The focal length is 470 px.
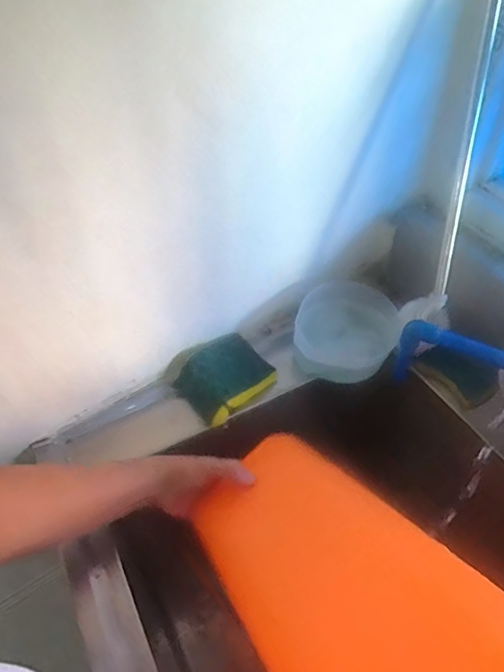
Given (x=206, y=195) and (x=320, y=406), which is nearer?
(x=206, y=195)

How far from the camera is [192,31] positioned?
0.355 m

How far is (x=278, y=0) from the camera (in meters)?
0.431

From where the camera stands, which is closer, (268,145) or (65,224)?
(65,224)

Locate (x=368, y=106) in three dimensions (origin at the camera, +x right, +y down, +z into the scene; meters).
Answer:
(0.145, -0.285, 0.591)

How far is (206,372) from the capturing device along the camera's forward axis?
64.6 cm

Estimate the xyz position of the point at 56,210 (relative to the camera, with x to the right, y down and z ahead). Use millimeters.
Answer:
(-182, -117, 443)

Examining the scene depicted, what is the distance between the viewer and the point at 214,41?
392 mm

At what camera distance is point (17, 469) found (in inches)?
17.36

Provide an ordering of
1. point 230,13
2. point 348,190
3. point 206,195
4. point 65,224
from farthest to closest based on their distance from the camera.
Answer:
1. point 348,190
2. point 206,195
3. point 65,224
4. point 230,13

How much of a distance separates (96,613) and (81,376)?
28.1 cm

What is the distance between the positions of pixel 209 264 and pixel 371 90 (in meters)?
0.289

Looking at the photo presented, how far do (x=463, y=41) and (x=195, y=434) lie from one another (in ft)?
1.974

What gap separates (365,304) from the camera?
711 millimetres

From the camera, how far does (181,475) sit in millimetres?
537

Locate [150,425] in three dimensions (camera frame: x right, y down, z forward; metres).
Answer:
(-0.137, 0.119, 0.636)

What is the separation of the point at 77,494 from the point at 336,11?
21.81 inches

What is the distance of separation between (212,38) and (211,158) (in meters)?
0.125

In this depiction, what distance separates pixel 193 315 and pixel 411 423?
0.351m

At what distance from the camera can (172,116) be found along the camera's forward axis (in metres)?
0.402

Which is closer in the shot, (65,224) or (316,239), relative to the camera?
(65,224)

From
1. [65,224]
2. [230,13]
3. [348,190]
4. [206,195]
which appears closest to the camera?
[230,13]

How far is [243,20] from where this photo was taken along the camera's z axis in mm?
408
